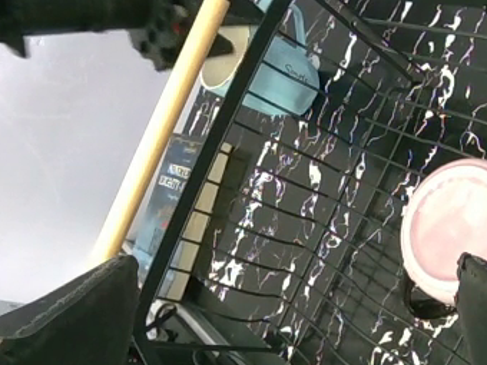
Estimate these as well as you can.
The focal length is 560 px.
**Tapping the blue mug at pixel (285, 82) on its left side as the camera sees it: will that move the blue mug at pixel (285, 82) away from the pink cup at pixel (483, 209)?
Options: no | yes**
no

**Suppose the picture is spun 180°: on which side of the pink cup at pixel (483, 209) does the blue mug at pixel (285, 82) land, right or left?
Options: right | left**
right

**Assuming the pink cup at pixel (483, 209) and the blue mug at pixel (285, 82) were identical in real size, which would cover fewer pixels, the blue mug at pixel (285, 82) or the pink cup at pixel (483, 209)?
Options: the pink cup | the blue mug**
the blue mug

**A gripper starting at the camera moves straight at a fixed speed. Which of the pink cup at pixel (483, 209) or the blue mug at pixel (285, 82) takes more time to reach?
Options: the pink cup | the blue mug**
the blue mug

